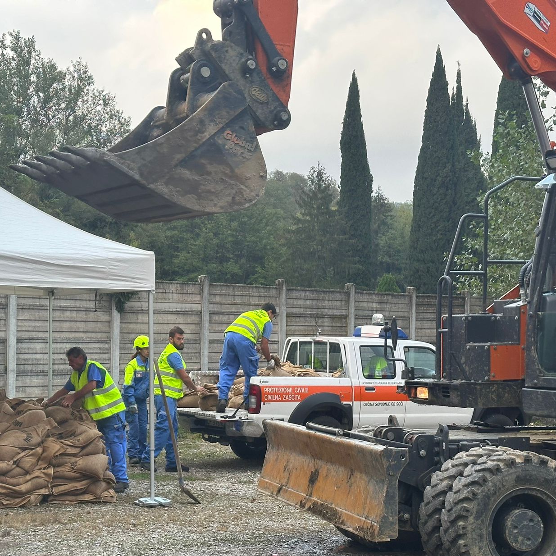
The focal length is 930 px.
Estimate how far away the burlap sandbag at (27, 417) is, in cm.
976.6
